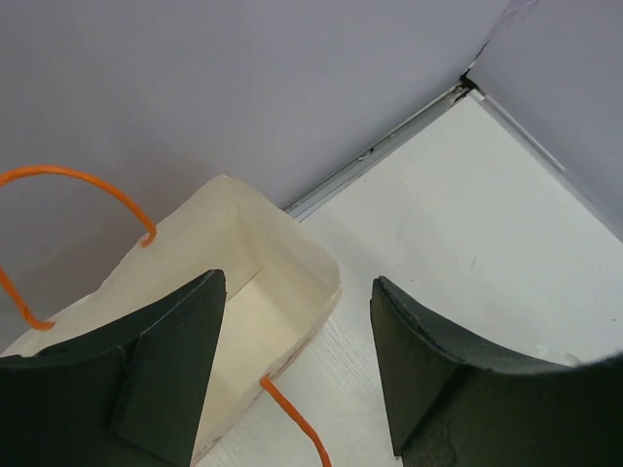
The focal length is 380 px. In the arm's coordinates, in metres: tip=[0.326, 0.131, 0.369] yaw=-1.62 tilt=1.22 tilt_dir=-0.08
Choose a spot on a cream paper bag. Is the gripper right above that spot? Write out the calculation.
Cream paper bag: pixel (243, 243)
Where the gripper would land: (290, 341)
Gap right in the image ≈ -0.049 m
Gap up in the image ≈ 0.086 m
Image right, in the arm's axes = (cos(yaw), sin(yaw)) = (cos(-1.62), sin(-1.62)) = (-0.049, -0.999)
Image up, in the arm's axes = (-sin(yaw), cos(yaw)) = (0.999, -0.049)
Move = gap right × image right + gap up × image up = -0.049 × (-0.049, -0.999) + 0.086 × (0.999, -0.049) = (0.088, 0.045) m
Goal = tip + move = (0.326, 0.131) + (0.088, 0.045) = (0.414, 0.176) m
Distance to move = √(0.088² + 0.045²) = 0.099 m
Lined up (within 0.02 m)? 0.099 ≥ 0.02, so no
